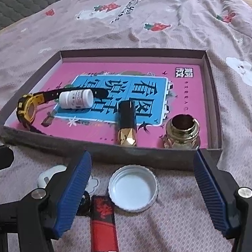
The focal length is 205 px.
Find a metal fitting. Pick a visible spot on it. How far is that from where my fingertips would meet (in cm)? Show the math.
Where the fingertips would meet: at (145, 156), depth: about 12.9 cm
Metal fitting: at (181, 131), depth: about 20.5 cm
Forward = object depth - fingertip depth = 20.5 - 12.9 = 7.6 cm
Right of the fingertips: about 3.8 cm
Down from the fingertips: about -0.5 cm
Total distance = sqrt(forward^2 + right^2 + down^2) = sqrt(7.6^2 + 3.8^2 + (-0.5)^2) = 8.5 cm
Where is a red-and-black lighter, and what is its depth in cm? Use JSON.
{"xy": [104, 229], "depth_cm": 15.9}
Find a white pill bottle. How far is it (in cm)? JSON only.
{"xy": [76, 98], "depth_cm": 27.8}
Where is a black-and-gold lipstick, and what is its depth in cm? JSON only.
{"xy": [126, 121], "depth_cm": 23.8}
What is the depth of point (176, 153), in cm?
19.4
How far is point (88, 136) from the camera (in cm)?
25.2
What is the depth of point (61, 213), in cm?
6.8
